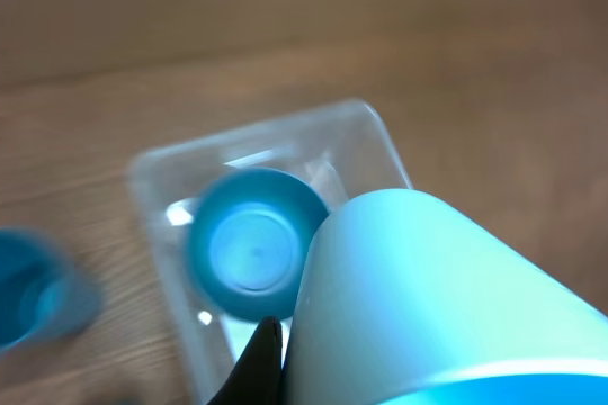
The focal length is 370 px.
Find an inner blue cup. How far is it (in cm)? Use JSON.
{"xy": [261, 213], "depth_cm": 45.9}
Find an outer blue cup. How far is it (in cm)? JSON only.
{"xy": [14, 298], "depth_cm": 35.4}
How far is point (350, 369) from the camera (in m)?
0.06
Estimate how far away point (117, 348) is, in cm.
41.4
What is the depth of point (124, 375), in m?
0.41
